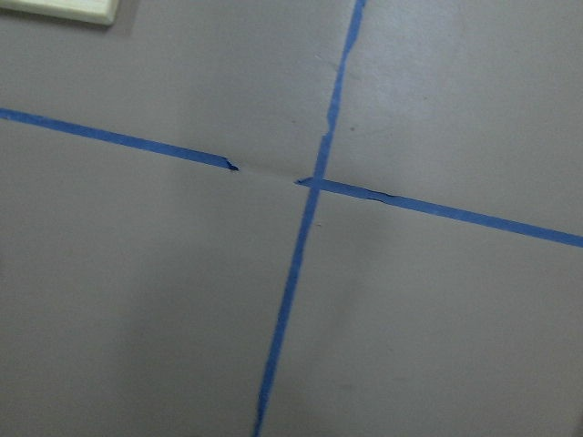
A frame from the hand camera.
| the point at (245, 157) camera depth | 38.8 cm. |
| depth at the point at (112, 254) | 38.0 cm. |
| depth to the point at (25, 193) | 38.5 cm. |
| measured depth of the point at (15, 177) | 38.7 cm. |
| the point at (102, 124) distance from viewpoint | 39.2 cm. |
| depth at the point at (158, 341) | 37.2 cm. |
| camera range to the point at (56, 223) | 38.3 cm. |
